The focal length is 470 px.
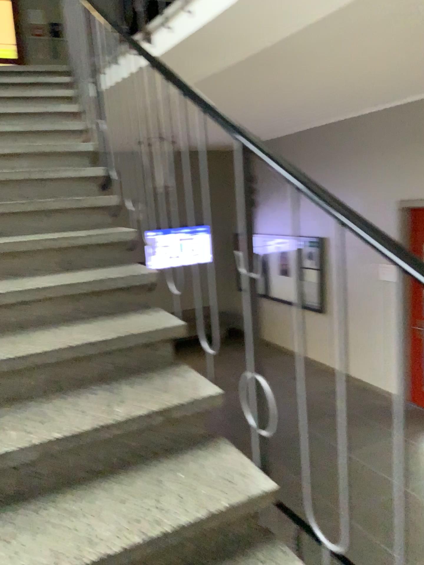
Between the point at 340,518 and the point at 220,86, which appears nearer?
the point at 340,518

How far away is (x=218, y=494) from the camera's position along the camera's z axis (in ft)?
4.04

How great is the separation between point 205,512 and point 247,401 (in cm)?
32

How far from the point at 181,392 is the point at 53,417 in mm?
388

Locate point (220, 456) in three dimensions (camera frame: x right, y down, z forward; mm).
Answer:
(29, 540, 1409)

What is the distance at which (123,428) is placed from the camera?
4.53ft

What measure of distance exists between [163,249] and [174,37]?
6.17 feet

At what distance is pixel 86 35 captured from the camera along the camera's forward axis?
9.23 ft

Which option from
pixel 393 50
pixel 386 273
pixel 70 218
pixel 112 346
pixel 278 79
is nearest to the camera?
pixel 386 273

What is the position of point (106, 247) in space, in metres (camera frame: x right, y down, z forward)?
(-0.49, -0.14, 2.20)

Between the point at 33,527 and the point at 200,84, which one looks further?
the point at 200,84

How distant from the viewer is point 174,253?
1.75 meters

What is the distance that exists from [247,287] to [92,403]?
60 centimetres

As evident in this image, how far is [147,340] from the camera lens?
169cm

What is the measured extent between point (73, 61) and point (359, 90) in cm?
251

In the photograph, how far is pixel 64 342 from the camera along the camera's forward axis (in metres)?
1.59

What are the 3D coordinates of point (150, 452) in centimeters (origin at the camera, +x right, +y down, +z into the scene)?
(-18, 53, 143)

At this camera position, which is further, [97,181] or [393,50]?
[393,50]

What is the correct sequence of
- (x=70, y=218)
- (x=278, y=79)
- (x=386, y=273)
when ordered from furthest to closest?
(x=278, y=79)
(x=70, y=218)
(x=386, y=273)

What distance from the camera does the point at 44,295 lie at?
1.81 metres

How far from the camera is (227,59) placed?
10.2 feet

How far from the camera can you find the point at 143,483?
4.24ft

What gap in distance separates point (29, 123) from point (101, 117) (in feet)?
2.29
